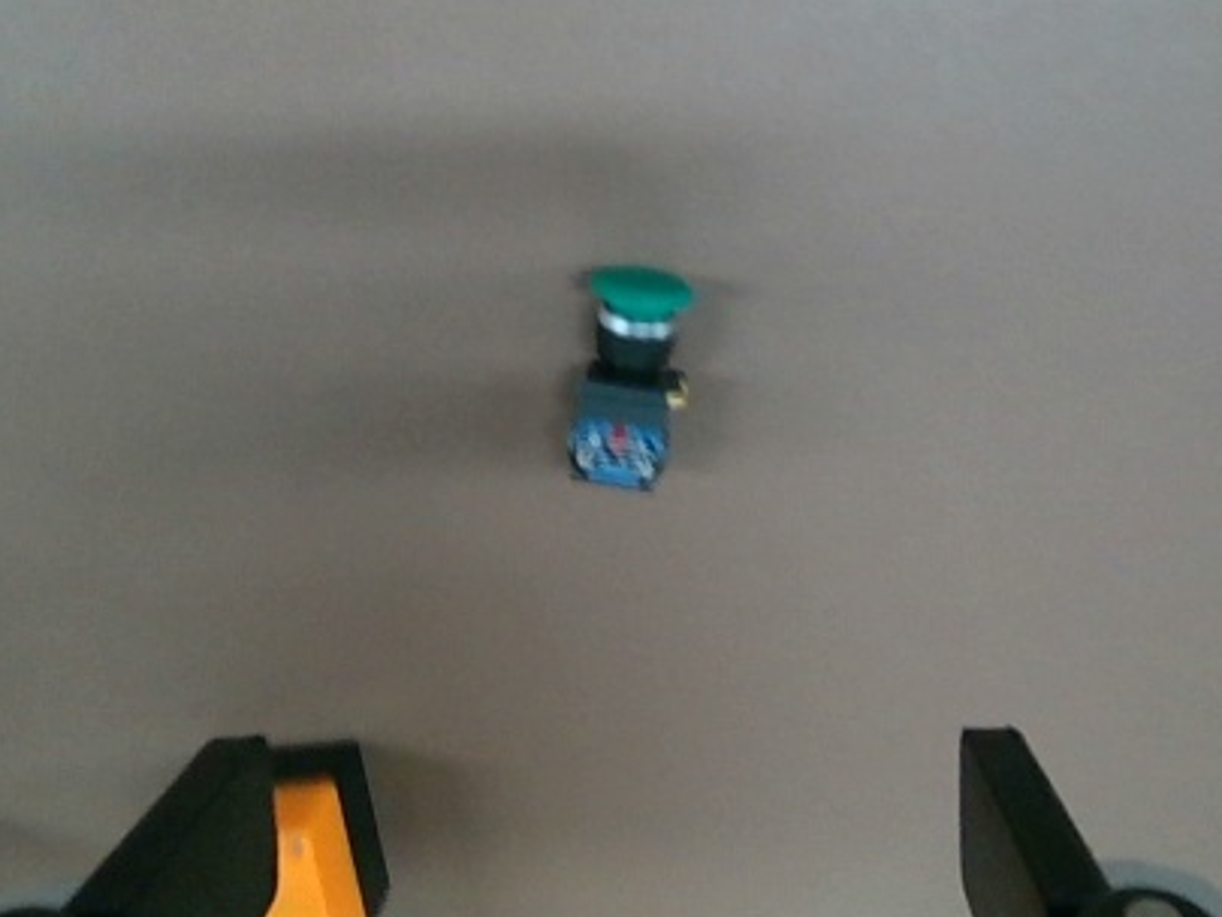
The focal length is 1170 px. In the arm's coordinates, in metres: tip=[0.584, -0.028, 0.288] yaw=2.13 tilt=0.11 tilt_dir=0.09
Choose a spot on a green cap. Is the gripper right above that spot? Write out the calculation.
Green cap: at (644, 294)
Going straight down, the gripper lands at: (697, 320)
Offset right in the image ≈ -0.018 m
Offset up in the image ≈ 0.014 m
Image right, in the arm's axes = (cos(yaw), sin(yaw)) = (cos(2.13), sin(2.13)) = (-0.531, 0.848)
Image up, in the arm's axes = (-sin(yaw), cos(yaw)) = (-0.848, -0.531)
Move = offset right * image right + offset up * image up = -0.018 * (-0.531, 0.848) + 0.014 * (-0.848, -0.531) = (-0.002, -0.023) m
Goal = tip + move = (0.584, -0.028) + (-0.002, -0.023) = (0.582, -0.051) m
Distance to move = sqrt((-0.002)^2 + (-0.023)^2) = 0.023 m
Lined up (within 0.02 m)? 0.023 >= 0.02, so no
